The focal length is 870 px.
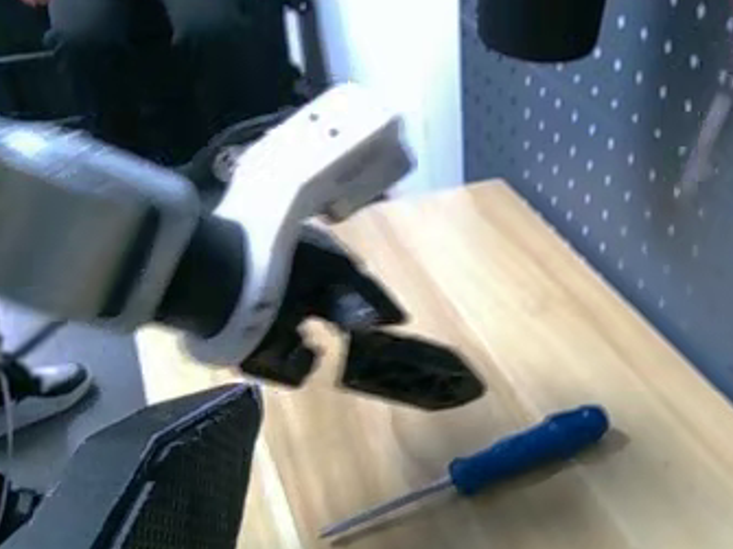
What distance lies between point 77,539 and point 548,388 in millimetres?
416

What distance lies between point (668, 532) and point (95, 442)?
0.342 m

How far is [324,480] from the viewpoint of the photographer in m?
0.424

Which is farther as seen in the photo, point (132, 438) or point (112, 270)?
point (112, 270)

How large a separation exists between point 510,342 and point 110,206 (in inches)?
10.54

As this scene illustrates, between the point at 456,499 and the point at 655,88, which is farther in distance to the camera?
the point at 655,88

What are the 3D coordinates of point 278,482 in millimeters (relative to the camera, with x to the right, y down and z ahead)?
(-43, 104, 428)

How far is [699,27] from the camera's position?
16.70 inches

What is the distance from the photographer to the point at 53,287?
0.308 metres

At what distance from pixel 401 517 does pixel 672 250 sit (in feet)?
0.783

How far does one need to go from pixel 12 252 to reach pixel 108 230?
0.104ft

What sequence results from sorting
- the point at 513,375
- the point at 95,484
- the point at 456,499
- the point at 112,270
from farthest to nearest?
the point at 513,375, the point at 456,499, the point at 112,270, the point at 95,484

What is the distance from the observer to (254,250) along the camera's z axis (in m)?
0.341

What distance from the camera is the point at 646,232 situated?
528mm

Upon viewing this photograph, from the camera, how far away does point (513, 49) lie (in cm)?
45.2

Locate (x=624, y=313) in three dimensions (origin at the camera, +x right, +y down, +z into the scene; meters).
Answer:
(0.160, 0.024, 0.512)

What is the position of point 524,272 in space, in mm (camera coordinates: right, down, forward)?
(106, -2, 566)

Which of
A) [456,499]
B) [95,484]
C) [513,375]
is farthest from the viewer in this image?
[513,375]

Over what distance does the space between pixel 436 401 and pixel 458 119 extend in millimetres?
458

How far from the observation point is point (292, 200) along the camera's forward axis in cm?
33.9

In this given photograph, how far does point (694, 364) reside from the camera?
490 mm

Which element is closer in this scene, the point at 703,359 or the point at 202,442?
the point at 202,442

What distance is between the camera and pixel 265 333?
35.8 cm
